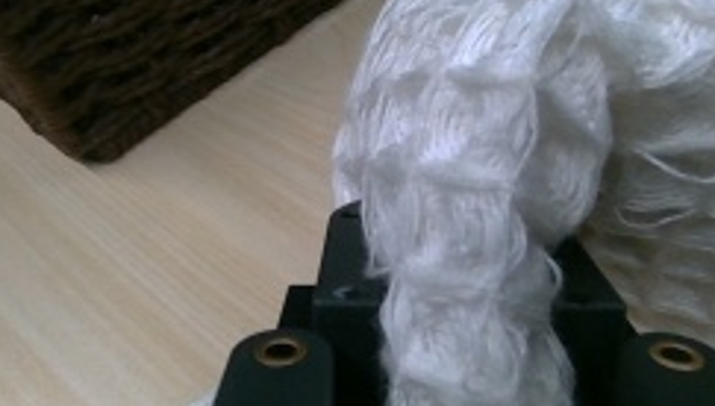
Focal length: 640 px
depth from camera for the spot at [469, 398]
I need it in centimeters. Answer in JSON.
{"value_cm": 6.6}
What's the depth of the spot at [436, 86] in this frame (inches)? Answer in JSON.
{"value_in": 3.0}
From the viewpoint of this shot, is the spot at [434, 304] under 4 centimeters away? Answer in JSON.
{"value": false}
